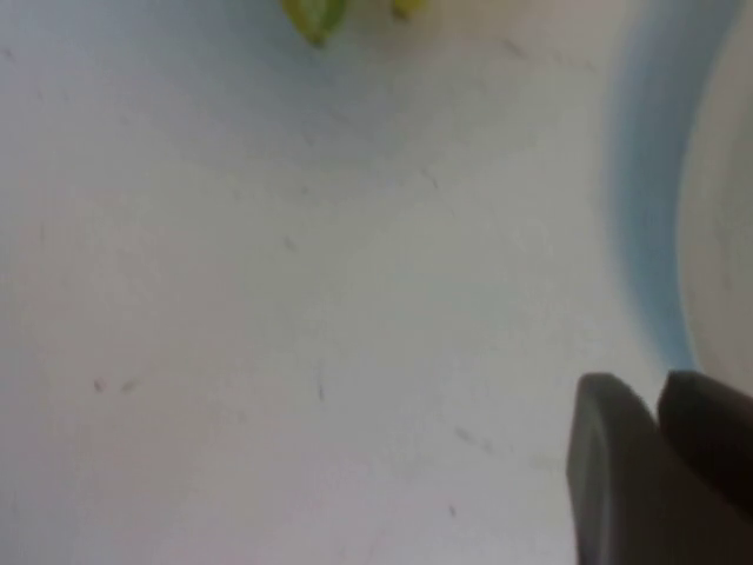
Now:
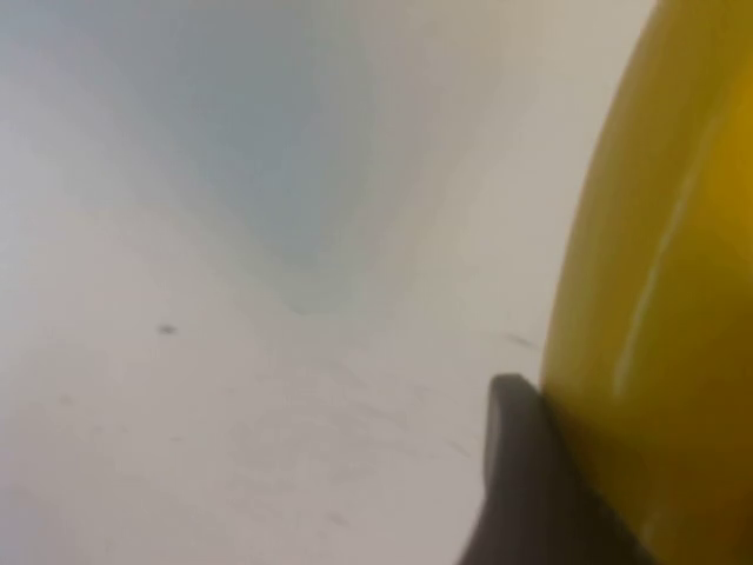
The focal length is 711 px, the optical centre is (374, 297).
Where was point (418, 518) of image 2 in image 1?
[346, 236]
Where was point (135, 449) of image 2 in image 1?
[58, 124]
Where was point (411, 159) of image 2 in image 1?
out of view
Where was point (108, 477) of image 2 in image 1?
[26, 153]
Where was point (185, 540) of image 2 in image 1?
[99, 233]
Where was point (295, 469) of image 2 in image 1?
[225, 167]
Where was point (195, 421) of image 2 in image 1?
[125, 100]
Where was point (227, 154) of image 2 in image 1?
out of view
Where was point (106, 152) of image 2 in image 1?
out of view
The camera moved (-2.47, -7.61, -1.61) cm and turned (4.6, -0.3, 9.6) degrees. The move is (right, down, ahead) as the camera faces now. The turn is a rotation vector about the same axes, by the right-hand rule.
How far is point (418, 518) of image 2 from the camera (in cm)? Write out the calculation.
In image 1: (346, 236)
Lens distortion: small
With the camera's turn undone = (346, 236) rotated by (-4.6, 0.3, -9.6) degrees = (345, 298)
Shift in y = 298 − 518 = -220 px
Pixels from centre = 298 − 297 = 1 px
Depth = (focal length × move down − pixels from centre × move ahead) ÷ shift = (711 × (-7.61) − 1 × (-1.61)) ÷ (-220) = (-5410.71 − (-1.61)) ÷ (-220) = -5409.1 ÷ (-220) = 24.6 cm
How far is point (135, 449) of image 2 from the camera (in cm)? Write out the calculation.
In image 1: (58, 124)
Lens distortion: small
With the camera's turn undone = (58, 124) rotated by (-4.6, 0.3, -9.6) degrees = (47, 237)
Shift in y = 237 − 449 = -212 px
Pixels from centre = 237 − 297 = -60 px
Depth = (focal length × move down − pixels from centre × move ahead) ÷ shift = (711 × (-7.61) − (-60) × (-1.61)) ÷ (-212) = (-5410.71 − 96.6) ÷ (-212) = -5507.31 ÷ (-212) = 26.0 cm
